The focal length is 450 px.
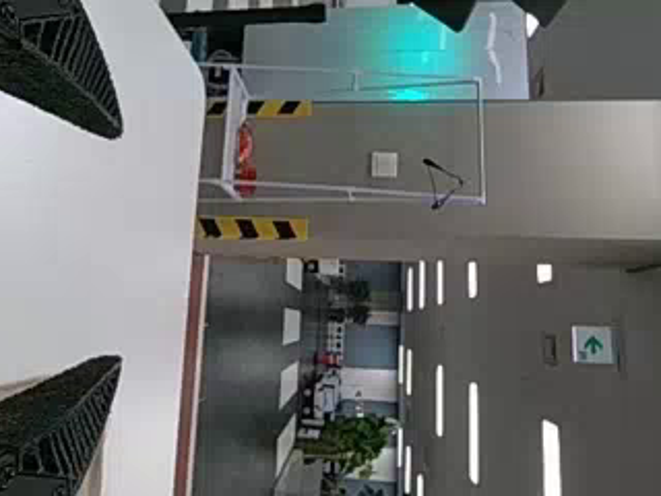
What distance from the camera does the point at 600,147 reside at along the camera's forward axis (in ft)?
7.12

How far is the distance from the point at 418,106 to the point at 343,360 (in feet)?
27.58

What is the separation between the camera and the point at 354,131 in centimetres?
226.4

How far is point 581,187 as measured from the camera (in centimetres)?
214.1

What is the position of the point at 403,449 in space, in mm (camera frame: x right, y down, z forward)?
(1456, 4057, 9119)

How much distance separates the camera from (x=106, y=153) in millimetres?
404

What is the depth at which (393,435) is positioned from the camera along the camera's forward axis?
31.143 feet

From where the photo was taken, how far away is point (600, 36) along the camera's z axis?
328.7 cm

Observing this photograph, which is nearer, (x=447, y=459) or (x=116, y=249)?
(x=116, y=249)

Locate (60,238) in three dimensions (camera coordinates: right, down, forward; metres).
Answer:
(-0.217, -0.007, 0.343)

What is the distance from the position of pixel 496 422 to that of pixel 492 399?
0.906 ft

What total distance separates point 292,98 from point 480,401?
5033 millimetres

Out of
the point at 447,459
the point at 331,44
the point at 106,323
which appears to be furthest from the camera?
the point at 447,459

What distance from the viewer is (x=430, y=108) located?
7.405ft

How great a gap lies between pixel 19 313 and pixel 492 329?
18.738 feet

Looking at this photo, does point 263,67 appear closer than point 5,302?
No

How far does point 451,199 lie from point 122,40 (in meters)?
1.69

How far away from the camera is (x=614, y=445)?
9.701ft

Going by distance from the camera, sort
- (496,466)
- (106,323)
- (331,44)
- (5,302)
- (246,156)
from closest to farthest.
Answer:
(5,302) < (106,323) < (246,156) < (331,44) < (496,466)

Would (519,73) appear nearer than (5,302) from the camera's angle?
No

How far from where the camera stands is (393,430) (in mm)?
9336

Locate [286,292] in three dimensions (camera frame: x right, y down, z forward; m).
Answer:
(-0.676, 0.664, 6.681)

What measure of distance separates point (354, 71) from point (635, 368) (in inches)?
94.13
